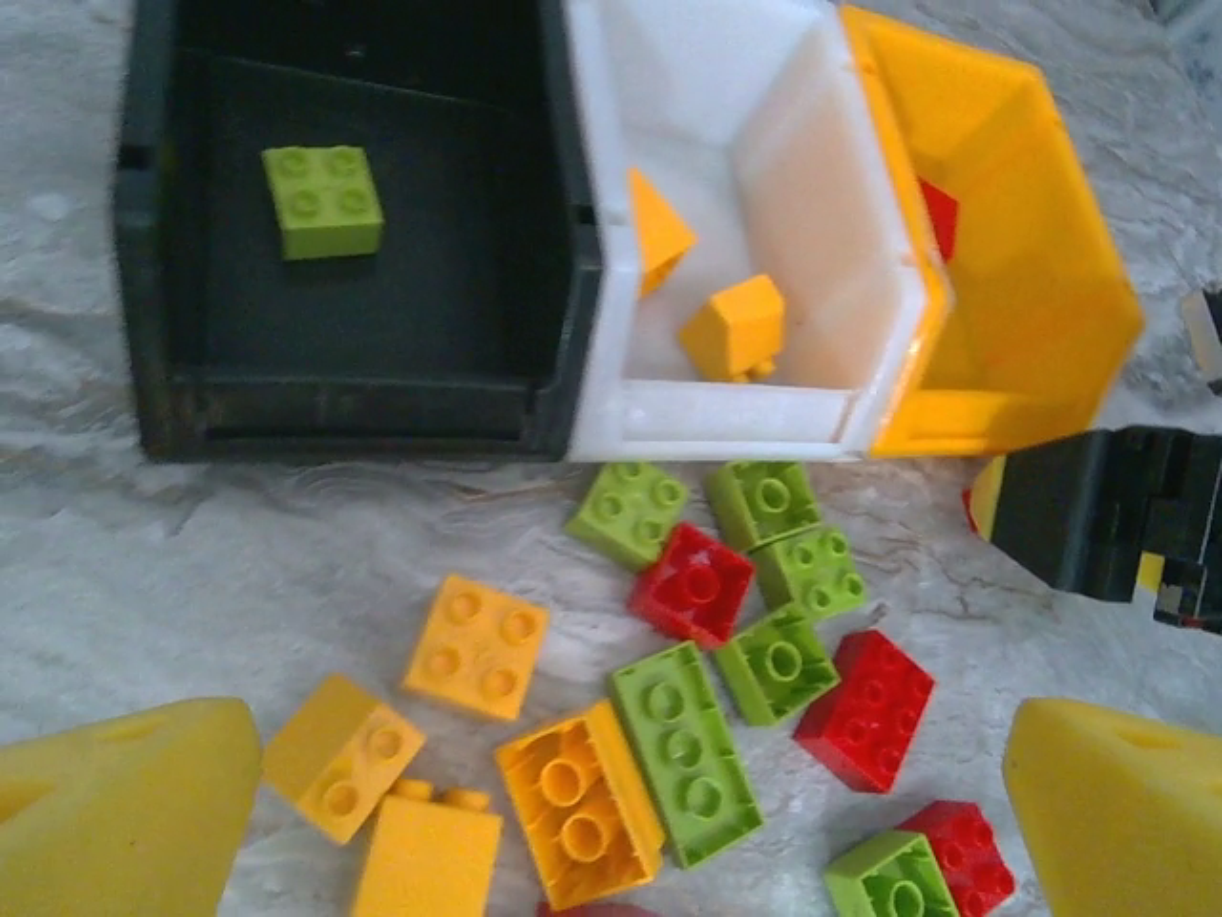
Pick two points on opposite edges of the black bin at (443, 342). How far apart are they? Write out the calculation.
Actual size: about 11.9 cm
Edges: (115, 230), (596, 230)
Size in the image = 596 - 115 = 481 px
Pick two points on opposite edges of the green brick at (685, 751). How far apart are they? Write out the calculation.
Actual size: about 6.3 cm
Edges: (649, 658), (724, 848)
Size in the image = sqrt((724 - 649)^2 + (848 - 658)^2) = 204 px
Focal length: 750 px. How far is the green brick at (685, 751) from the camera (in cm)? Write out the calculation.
Depth = focal length * actual size / size in the image = 750 * 6.3 / 204 = 23.2 cm
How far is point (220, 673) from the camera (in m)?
0.211
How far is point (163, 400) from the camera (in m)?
0.190
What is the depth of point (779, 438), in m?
0.272
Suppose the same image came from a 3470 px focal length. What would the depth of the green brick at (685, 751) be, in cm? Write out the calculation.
Depth = focal length * actual size / size in the image = 3470 * 6.3 / 204 = 107.2 cm
